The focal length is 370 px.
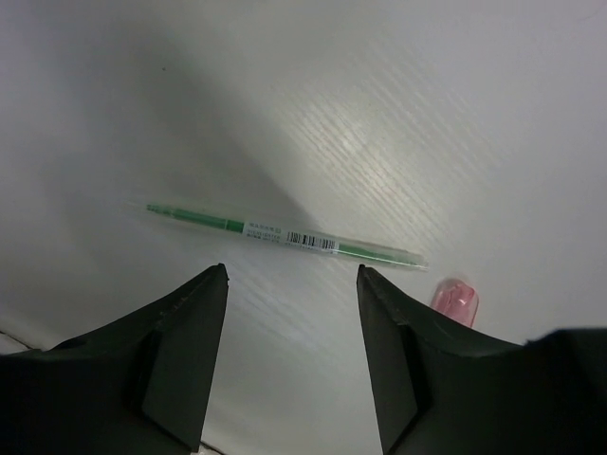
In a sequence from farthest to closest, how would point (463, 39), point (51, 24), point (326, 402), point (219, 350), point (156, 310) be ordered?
point (326, 402), point (219, 350), point (463, 39), point (51, 24), point (156, 310)

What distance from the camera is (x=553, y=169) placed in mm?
200

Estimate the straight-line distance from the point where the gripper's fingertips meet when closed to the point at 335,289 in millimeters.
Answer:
59

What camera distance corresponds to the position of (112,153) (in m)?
0.165

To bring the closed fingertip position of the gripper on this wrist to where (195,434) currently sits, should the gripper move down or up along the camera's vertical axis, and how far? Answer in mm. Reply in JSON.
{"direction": "down", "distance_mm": 42}

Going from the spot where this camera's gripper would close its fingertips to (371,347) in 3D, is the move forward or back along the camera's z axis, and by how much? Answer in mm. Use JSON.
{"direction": "back", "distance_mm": 33}

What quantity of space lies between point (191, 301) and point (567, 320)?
0.784 ft

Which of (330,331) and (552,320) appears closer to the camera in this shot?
(330,331)

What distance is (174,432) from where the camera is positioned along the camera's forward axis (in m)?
0.090

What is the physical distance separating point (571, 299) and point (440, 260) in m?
0.096

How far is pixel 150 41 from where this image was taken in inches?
6.07

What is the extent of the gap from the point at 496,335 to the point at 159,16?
247mm

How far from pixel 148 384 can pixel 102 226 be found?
4.73 inches

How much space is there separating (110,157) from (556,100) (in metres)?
0.220

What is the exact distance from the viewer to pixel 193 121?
0.166 metres

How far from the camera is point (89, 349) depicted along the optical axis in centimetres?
6.9

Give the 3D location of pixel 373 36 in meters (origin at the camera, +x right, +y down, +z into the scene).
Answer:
(0.030, -0.087, 0.167)

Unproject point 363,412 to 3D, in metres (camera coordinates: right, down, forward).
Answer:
(0.035, 0.115, 0.230)

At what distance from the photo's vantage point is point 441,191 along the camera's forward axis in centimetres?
19.4

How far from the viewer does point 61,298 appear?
180 millimetres

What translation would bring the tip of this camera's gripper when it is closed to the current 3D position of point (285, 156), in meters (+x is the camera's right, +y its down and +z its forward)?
(-0.003, -0.052, 0.027)

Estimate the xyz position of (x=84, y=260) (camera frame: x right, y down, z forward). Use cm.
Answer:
(-10.6, 1.5, 17.6)

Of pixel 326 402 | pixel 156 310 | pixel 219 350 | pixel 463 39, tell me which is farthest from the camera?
pixel 326 402

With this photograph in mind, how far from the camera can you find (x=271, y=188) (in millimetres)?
180

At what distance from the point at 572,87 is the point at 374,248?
0.130 m

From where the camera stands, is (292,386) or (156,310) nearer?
(156,310)

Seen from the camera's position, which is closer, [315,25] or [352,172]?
[315,25]
